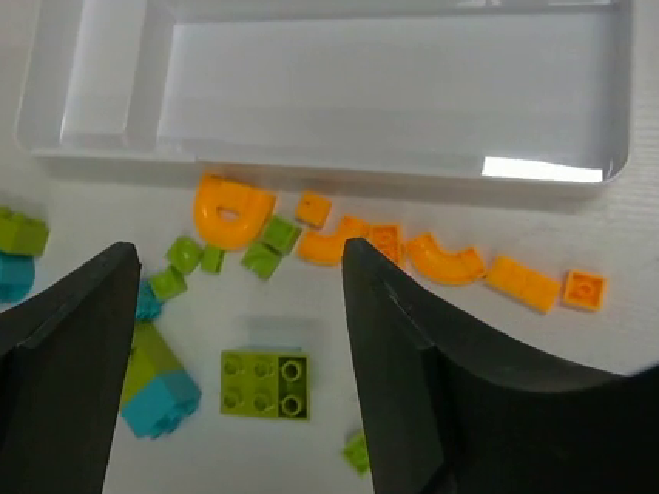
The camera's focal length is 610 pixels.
Distance the end effector must still advance to draw even with the orange arch at column 230, row 210, in cm?
=> 13.7cm
tool tip to the lime square brick at column 267, row 386, distance please
(Unit: cm)
=> 17.4cm
Based on this wrist cam shot, is the orange arch at column 230, row 210 left of where the TCP is now? (yes/no)
=> Yes
